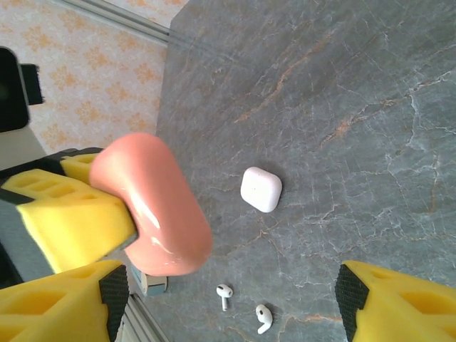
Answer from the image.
If you were moving the pink case at (153, 206) instead, would you move it left or right, as the camera sees it, to put it dead centre?
A) left B) right
B
In normalised coordinates running from -1 at the left edge to +1 at the right edge, is the pink case at (153, 206)'s horizontal coordinate positive or negative?
A) positive B) negative
B
